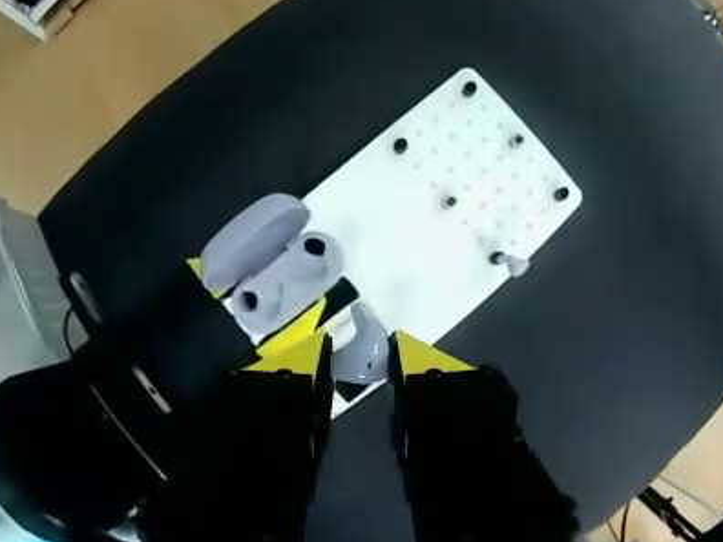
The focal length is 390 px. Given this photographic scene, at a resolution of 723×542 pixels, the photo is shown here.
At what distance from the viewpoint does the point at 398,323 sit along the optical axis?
0.31 metres

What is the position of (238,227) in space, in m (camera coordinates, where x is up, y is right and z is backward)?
(0.015, -0.044, -0.133)

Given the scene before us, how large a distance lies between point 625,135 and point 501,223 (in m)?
0.17

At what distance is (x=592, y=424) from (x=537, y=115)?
30.6 centimetres

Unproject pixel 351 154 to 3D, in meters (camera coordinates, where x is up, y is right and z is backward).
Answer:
(0.098, -0.009, -0.314)

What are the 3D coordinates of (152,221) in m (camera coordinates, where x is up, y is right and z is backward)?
(0.039, -0.199, -0.329)

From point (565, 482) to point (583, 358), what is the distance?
0.14 meters

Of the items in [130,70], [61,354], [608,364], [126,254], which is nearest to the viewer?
[61,354]

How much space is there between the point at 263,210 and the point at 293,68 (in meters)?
0.24

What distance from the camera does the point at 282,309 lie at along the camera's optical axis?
5.87 inches

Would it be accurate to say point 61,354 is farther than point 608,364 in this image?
No

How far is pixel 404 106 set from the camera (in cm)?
30.9

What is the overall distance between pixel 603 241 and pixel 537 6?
247mm

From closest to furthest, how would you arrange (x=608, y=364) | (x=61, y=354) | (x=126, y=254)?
(x=61, y=354)
(x=608, y=364)
(x=126, y=254)

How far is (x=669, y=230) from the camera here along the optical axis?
0.981 ft

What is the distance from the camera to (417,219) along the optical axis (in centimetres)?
30.7

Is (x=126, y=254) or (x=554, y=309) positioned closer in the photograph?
(x=554, y=309)

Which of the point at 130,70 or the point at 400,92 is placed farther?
the point at 130,70

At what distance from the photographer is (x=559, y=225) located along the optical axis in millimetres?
300

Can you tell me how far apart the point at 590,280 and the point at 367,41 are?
0.30 metres

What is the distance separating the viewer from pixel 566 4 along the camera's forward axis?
0.958 ft

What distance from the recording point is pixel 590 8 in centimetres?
29.0

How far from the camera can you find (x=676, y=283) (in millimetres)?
301
